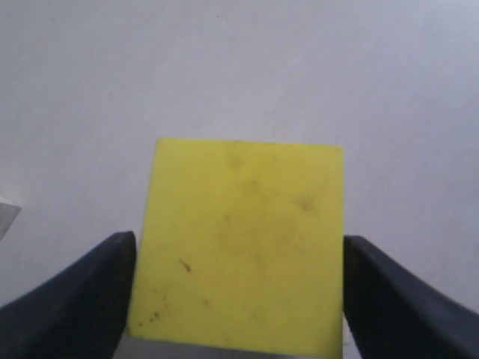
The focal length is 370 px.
The arm's lateral step to align the jaws with the yellow cube at <240, 265> is 0.1cm to the left.
